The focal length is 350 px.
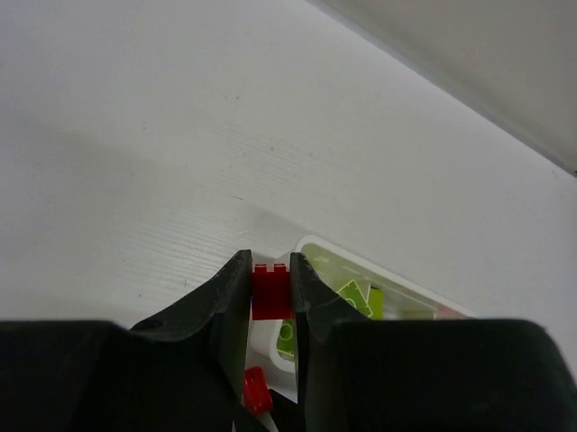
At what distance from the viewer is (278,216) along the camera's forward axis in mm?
330

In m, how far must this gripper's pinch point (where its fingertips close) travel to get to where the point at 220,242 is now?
0.16

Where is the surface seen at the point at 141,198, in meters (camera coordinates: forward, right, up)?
(0.273, -0.115, 0.018)

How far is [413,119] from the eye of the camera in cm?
47.1

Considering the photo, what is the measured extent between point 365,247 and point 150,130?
0.777ft

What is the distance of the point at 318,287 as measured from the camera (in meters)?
0.10

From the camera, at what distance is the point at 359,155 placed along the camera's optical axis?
40.3cm

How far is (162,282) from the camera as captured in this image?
0.27m

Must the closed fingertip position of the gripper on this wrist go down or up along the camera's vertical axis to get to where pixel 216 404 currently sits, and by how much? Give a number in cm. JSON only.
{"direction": "down", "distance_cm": 2.0}

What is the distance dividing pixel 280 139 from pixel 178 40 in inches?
5.15

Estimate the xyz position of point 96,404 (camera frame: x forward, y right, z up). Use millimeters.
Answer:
(31, -17, -16)

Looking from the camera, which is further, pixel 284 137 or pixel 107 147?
pixel 284 137

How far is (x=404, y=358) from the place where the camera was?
0.03 m

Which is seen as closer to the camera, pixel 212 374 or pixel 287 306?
pixel 212 374

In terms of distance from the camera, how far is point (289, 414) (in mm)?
261

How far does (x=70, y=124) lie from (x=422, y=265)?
37.5 cm

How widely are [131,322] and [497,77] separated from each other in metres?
0.59

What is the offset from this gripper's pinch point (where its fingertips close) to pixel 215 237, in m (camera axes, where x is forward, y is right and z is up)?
(0.146, -0.056, 0.003)

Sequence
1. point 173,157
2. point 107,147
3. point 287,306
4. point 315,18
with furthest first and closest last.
1. point 315,18
2. point 173,157
3. point 107,147
4. point 287,306

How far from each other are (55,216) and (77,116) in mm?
79

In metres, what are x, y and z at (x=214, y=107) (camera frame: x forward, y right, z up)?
(0.324, -0.070, 0.105)

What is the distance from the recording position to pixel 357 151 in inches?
15.86

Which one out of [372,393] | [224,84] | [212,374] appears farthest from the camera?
[224,84]

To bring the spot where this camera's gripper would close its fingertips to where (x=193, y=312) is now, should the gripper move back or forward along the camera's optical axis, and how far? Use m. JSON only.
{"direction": "back", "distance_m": 0.066}

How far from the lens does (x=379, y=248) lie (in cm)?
38.4

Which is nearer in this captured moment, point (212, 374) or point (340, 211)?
point (212, 374)

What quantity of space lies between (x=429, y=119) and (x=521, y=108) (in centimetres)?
22.5
